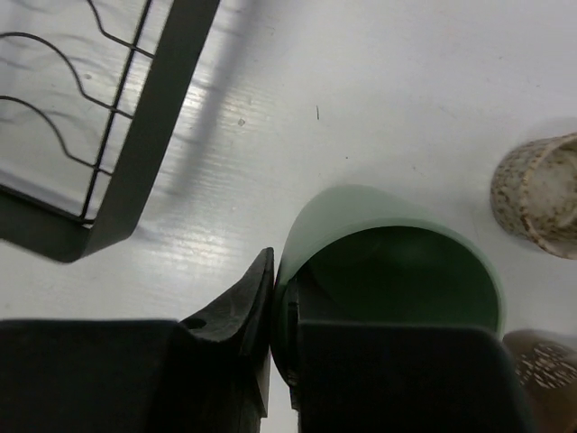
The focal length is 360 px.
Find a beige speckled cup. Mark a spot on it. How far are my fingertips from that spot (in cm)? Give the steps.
Where the fingertips would meet: at (283, 258), depth ≈ 14.9 cm
Beige speckled cup: at (539, 203), depth ≈ 22.7 cm
Ahead = object depth - fingertip depth = 22.7 - 14.9 = 7.8 cm
Right of the fingertips ≈ 16.4 cm
Down from the fingertips ≈ -2.6 cm
Straight-line distance = √(ahead² + right² + down²) = √(7.8² + 16.4² + (-2.6)²) = 18.3 cm
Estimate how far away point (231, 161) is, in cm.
22.7
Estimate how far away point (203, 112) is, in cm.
22.2
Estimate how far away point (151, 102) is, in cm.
16.2
